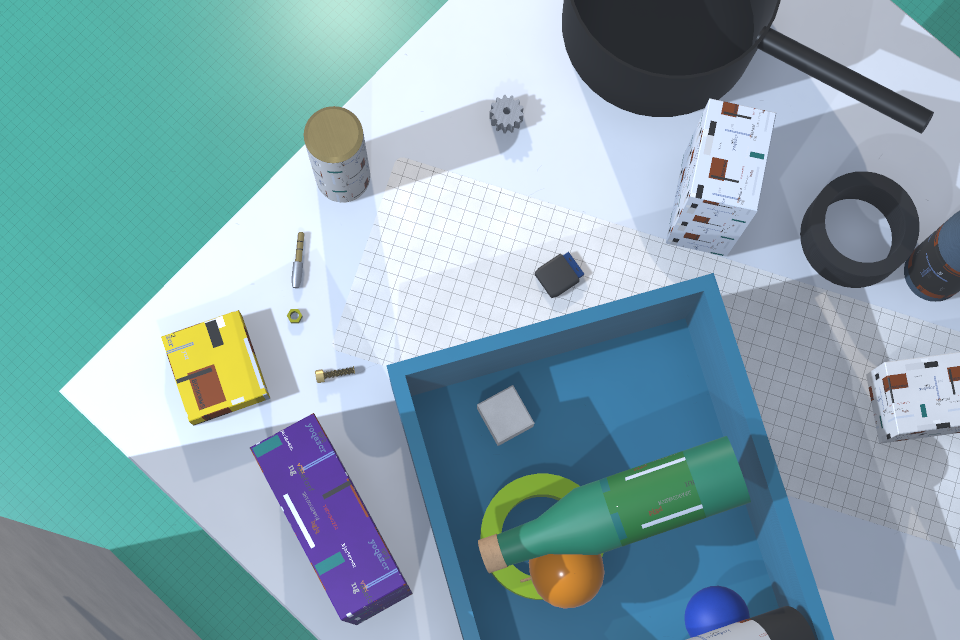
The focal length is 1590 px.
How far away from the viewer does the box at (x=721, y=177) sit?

1.38 m

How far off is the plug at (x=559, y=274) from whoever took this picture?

1.52 m

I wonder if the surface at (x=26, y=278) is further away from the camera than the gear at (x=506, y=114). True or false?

True

